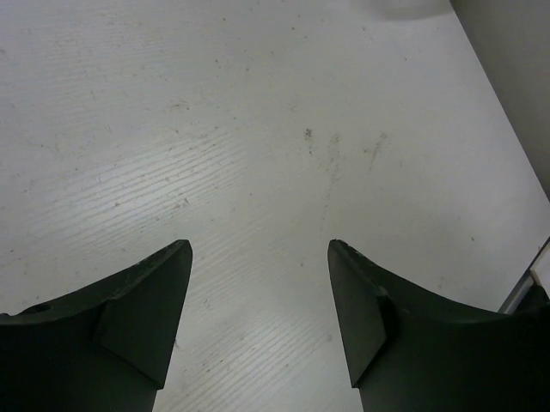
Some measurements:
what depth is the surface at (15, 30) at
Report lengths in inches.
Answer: 8.0 in.
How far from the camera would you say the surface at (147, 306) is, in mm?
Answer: 100 mm.
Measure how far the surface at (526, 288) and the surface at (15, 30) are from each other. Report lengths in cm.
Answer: 56.2 cm.
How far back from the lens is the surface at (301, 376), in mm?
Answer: 243 mm.
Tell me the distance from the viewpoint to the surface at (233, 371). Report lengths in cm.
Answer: 22.0 cm.
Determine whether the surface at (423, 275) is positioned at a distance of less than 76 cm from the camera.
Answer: Yes.
